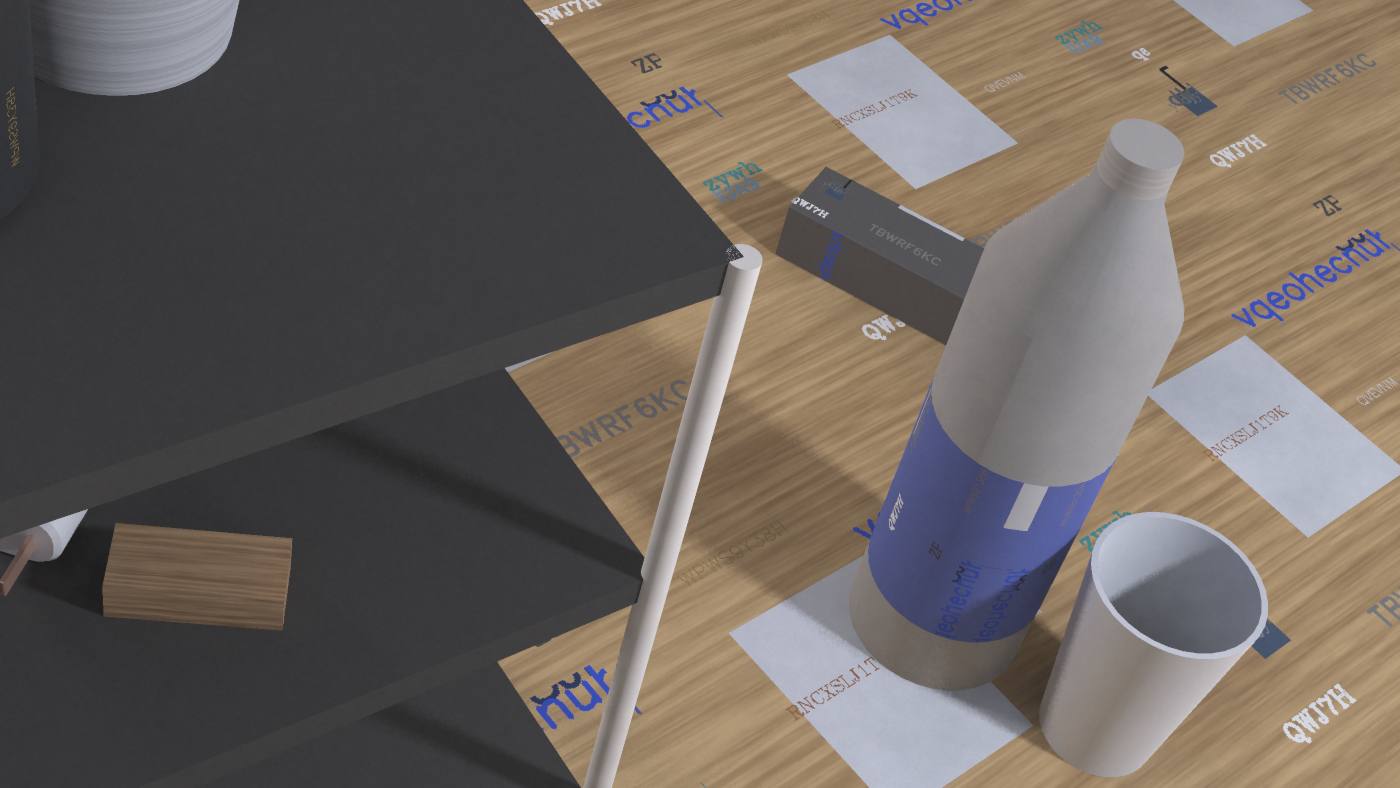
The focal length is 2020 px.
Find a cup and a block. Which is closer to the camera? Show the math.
Cup: at (1131, 674), depth ≈ 89.5 cm
Block: at (197, 577), depth ≈ 58.1 cm
Comparison: 58.1 < 89.5
Closer: block
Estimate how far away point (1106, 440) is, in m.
0.859
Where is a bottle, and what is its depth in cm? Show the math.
Pixel: (1024, 418)
Edges: (942, 357), (1121, 446)
Apparent size = √((1121 - 942)² + (446 - 357)²) = 200 px
Actual size ≈ 8.5 cm
Depth = focal length · actual size / apparent size = 2020 · 8.5 / 200 = 85.8 cm
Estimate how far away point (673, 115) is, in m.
1.242
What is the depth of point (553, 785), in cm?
73.2
